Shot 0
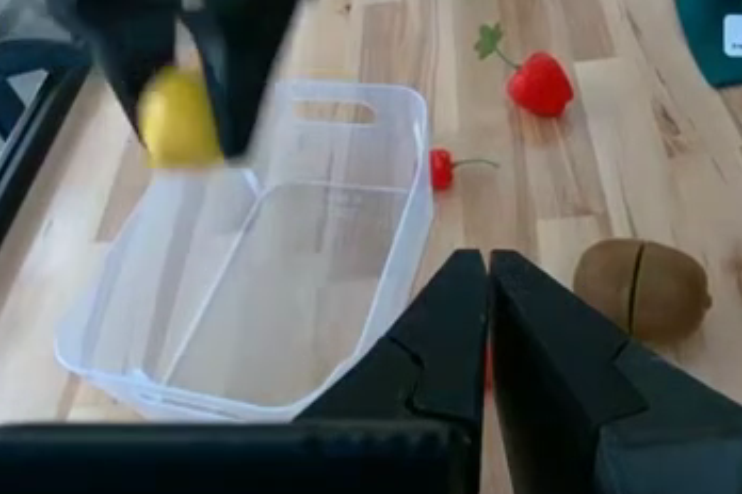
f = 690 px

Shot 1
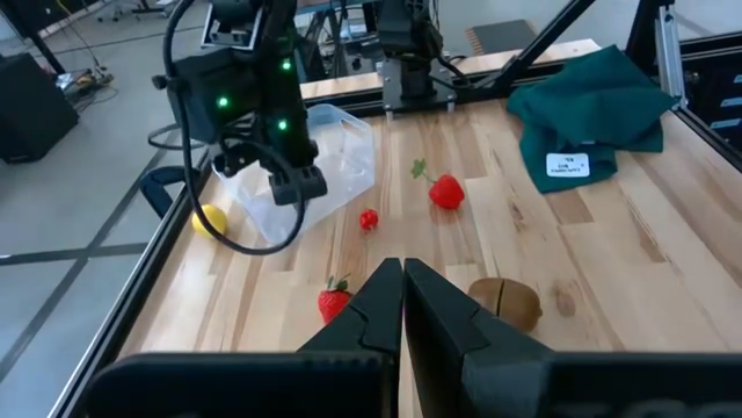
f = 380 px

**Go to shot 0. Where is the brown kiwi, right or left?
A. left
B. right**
B

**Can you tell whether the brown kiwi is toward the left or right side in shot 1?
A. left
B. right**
B

